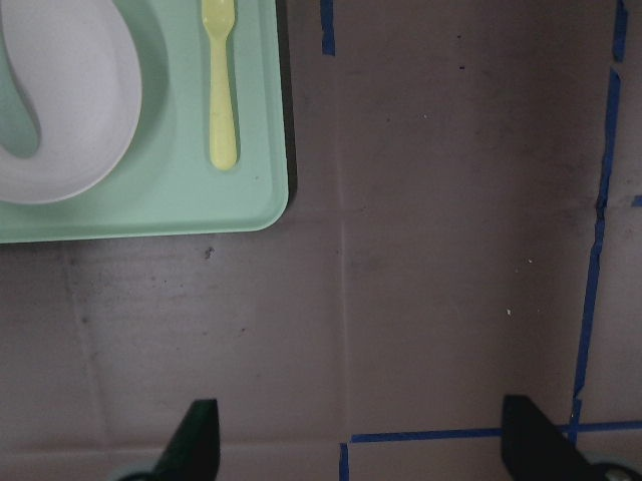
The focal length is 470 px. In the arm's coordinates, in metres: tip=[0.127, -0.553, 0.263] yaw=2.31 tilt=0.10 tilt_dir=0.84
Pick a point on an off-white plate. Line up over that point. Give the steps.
Off-white plate: pixel (72, 50)
Where the gripper would land: (335, 245)
Error right in the image ≈ -0.205 m
Error up in the image ≈ 0.168 m
Image right, in the arm's axes = (cos(yaw), sin(yaw)) = (cos(2.31), sin(2.31)) = (-0.674, 0.739)
Image up, in the arm's axes = (-sin(yaw), cos(yaw)) = (-0.739, -0.674)
Move = error right × image right + error up × image up = -0.205 × (-0.674, 0.739) + 0.168 × (-0.739, -0.674) = (0.014, -0.265) m
New position = tip + move = (0.127, -0.553) + (0.014, -0.265) = (0.141, -0.818) m
Distance to move = √(0.014² + (-0.265)²) = 0.265 m
Lined up before moving (within 0.02 m)? 0.265 ≥ 0.02, so no
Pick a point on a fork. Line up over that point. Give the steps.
Fork: pixel (219, 17)
Where the gripper would land: (335, 245)
Error right in the image ≈ -0.087 m
Error up in the image ≈ 0.189 m
Image right, in the arm's axes = (cos(yaw), sin(yaw)) = (cos(2.31), sin(2.31)) = (-0.674, 0.739)
Image up, in the arm's axes = (-sin(yaw), cos(yaw)) = (-0.739, -0.674)
Move = error right × image right + error up × image up = -0.087 × (-0.674, 0.739) + 0.189 × (-0.739, -0.674) = (-0.081, -0.192) m
New position = tip + move = (0.127, -0.553) + (-0.081, -0.192) = (0.046, -0.745) m
Distance to move = √((-0.081)² + (-0.192)²) = 0.208 m
Lined up before moving (within 0.02 m)? 0.208 ≥ 0.02, so no
